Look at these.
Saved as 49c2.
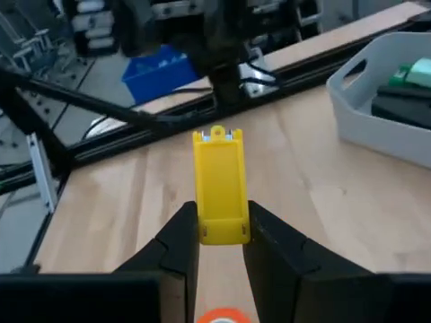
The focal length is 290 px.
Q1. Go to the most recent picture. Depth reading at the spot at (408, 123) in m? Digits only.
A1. 0.352

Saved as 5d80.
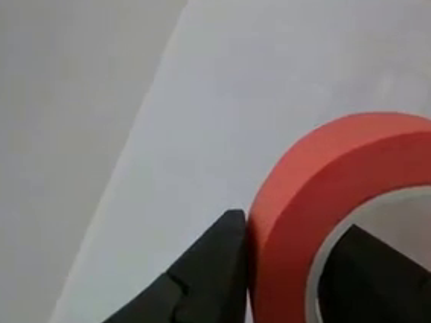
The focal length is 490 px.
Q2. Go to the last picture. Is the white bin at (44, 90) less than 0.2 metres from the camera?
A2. yep

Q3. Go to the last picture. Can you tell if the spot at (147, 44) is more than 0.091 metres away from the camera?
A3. yep

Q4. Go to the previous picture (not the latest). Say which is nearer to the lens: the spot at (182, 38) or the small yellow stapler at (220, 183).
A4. small yellow stapler at (220, 183)

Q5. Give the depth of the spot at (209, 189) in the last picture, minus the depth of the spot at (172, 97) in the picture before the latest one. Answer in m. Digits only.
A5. -0.505

